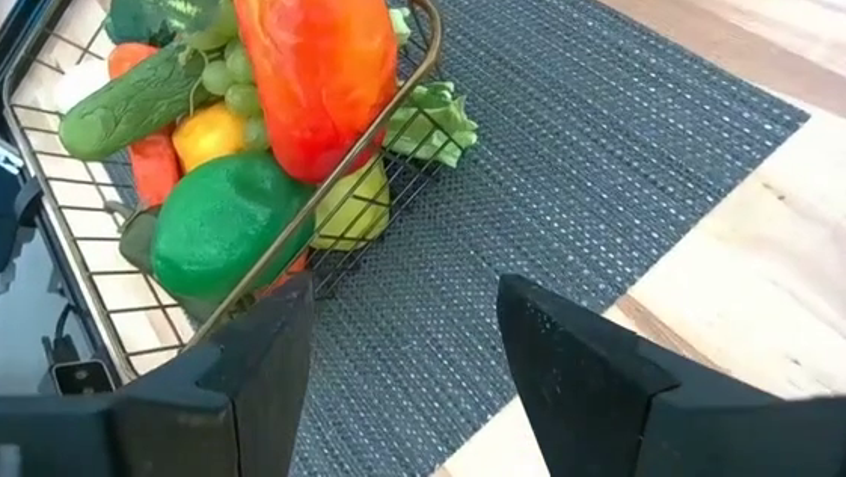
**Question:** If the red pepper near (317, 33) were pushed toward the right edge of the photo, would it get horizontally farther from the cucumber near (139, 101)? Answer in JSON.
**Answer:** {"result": "yes"}

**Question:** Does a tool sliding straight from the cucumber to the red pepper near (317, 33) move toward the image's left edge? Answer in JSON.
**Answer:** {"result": "no"}

